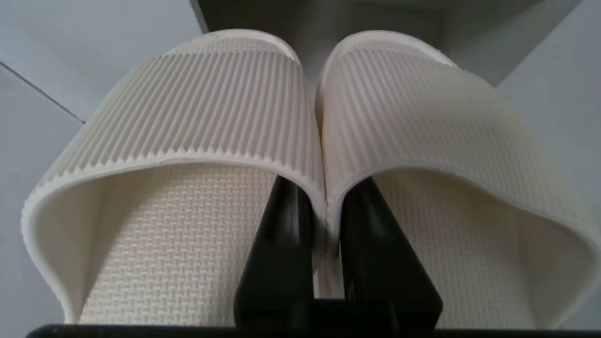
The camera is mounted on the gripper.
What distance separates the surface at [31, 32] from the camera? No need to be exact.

29cm.

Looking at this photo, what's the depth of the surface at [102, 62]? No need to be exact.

32cm.

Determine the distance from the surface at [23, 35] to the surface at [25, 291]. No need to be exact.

44cm.

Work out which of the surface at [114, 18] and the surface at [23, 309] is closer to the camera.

The surface at [114, 18].

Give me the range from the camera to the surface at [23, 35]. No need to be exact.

30cm.

